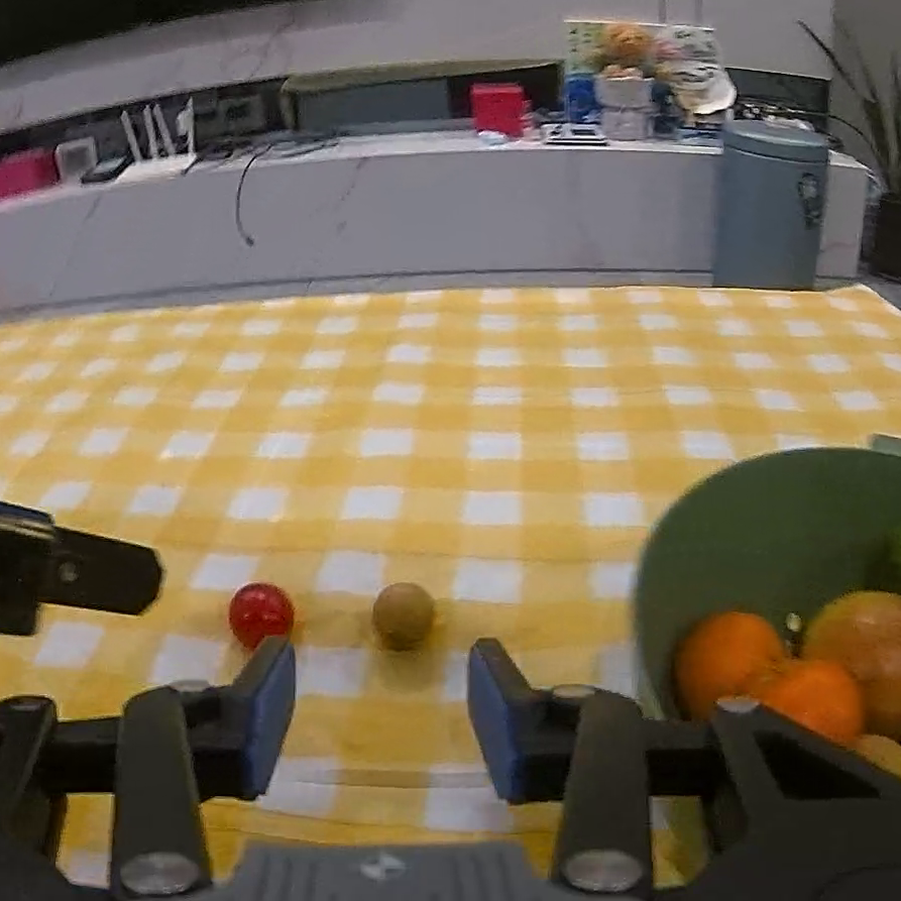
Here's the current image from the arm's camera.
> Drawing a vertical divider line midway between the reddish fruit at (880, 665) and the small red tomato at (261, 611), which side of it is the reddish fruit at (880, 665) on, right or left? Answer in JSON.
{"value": "right"}
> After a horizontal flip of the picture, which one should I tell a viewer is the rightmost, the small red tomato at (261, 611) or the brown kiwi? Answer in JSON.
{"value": "the small red tomato"}
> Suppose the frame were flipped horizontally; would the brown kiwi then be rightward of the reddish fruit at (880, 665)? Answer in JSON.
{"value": "yes"}
